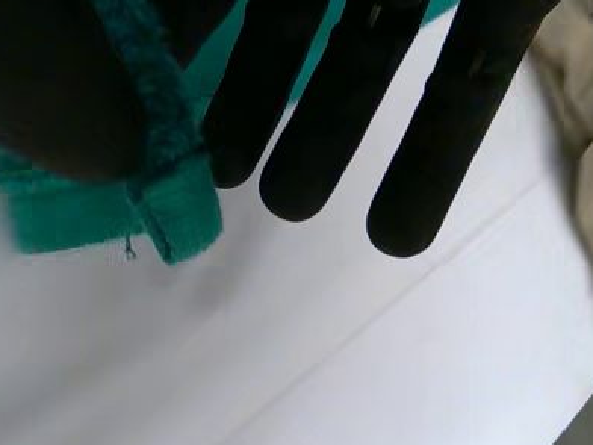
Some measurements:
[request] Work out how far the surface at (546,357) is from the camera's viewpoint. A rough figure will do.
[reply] 34 centimeters
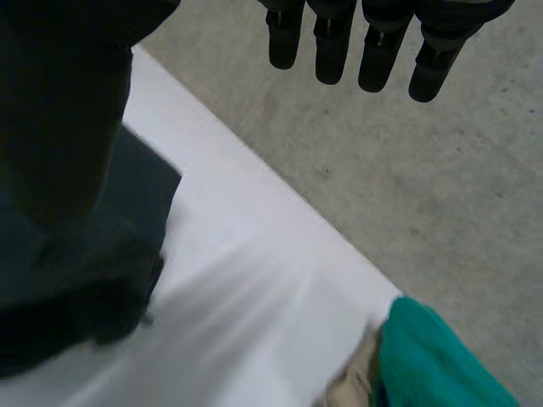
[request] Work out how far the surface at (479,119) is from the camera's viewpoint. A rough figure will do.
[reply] 54 centimeters
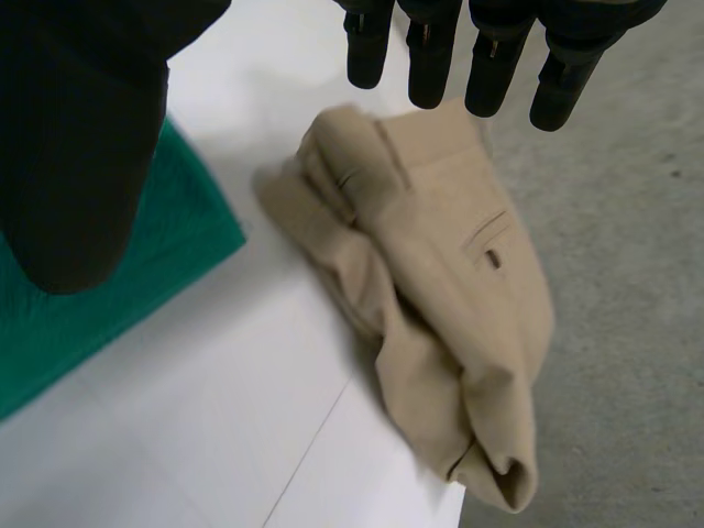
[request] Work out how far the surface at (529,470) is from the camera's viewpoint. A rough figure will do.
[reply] 21 centimeters
